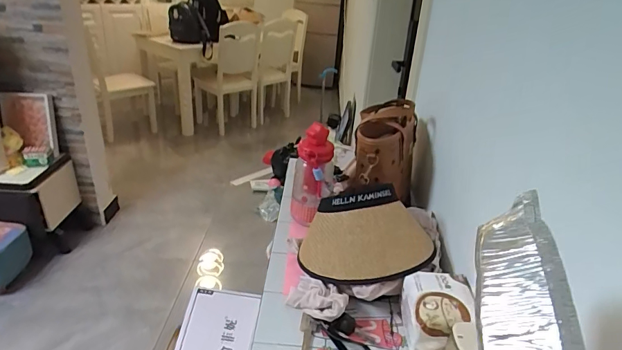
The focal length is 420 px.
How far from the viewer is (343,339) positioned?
1.937ft

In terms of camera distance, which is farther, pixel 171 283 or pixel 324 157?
pixel 171 283

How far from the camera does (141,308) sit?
2004 millimetres

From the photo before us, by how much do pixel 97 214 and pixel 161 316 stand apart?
98.4 centimetres

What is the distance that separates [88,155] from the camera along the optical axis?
2432 millimetres

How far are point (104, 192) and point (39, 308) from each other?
796mm

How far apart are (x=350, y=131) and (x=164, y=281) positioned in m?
1.546

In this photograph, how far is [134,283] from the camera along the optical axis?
2169 mm

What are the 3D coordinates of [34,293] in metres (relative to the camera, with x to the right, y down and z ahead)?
(-1.364, 0.586, 2.070)

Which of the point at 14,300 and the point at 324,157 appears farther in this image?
the point at 14,300

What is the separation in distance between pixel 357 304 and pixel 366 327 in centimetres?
4.1

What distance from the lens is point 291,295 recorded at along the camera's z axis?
2.152 ft

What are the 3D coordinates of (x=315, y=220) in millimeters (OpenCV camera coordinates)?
(8, 81, 749)

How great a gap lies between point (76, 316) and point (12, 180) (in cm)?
76.7

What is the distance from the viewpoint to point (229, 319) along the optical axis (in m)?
1.195

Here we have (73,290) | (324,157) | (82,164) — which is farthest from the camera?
(82,164)

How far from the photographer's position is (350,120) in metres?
2.839

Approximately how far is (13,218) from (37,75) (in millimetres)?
759

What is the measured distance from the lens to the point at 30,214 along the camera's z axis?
84.60 inches

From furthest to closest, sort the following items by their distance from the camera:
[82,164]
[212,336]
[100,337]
[82,164] > [100,337] > [212,336]

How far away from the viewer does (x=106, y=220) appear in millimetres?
2597

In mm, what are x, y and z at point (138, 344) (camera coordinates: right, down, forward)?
(-752, 737, 1827)
